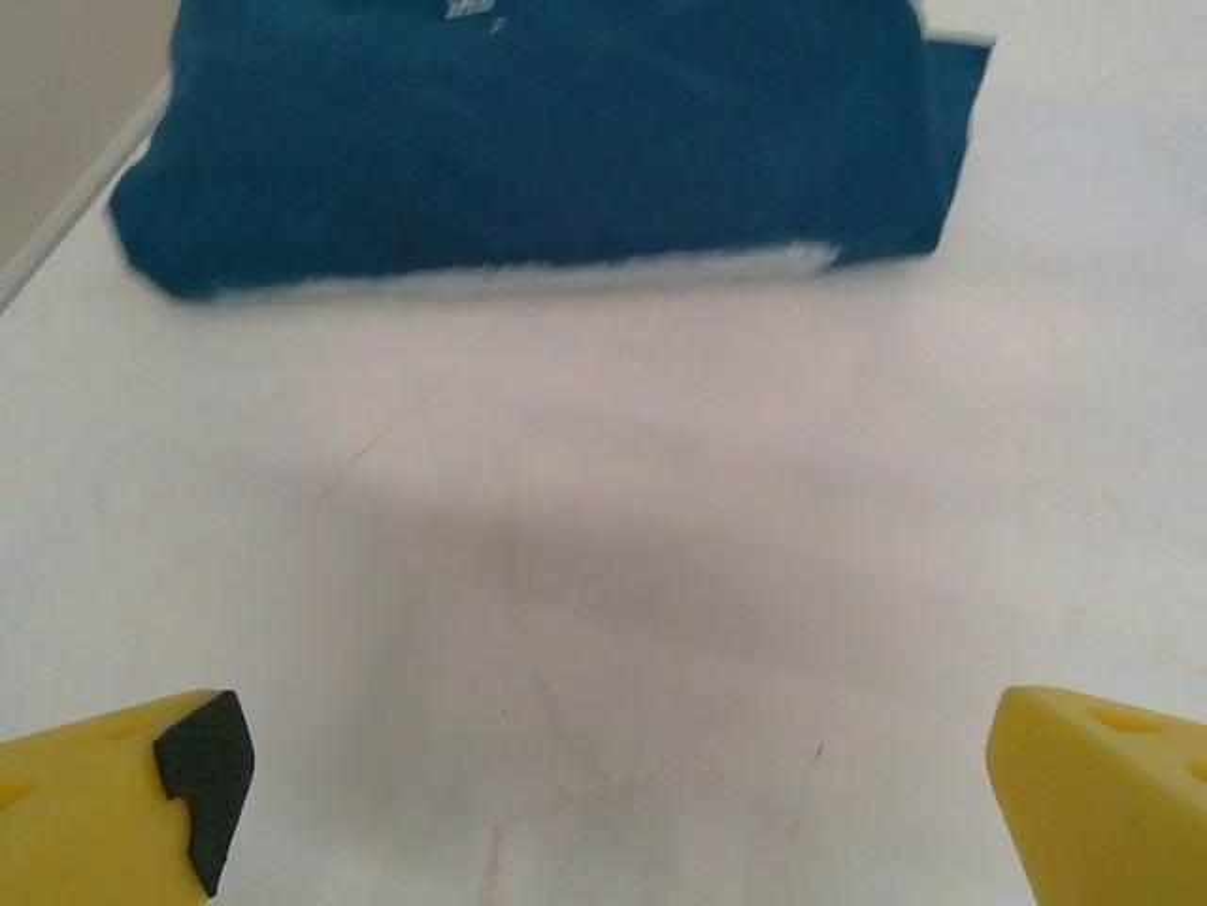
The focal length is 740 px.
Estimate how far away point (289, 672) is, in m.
0.17
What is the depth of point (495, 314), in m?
0.22
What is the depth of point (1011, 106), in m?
0.27
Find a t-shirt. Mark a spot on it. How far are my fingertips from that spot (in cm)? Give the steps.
Where the fingertips would meet: pixel (617, 728), depth ≈ 9.4 cm
T-shirt: pixel (547, 142), depth ≈ 21.5 cm
Ahead = object depth − fingertip depth = 21.5 − 9.4 = 12.1 cm
Right of the fingertips ≈ -1.8 cm
Down from the fingertips ≈ -12.5 cm
Total distance = √(ahead² + right² + down²) = √(12.1² + (-1.8)² + (-12.5)²) = 17.5 cm
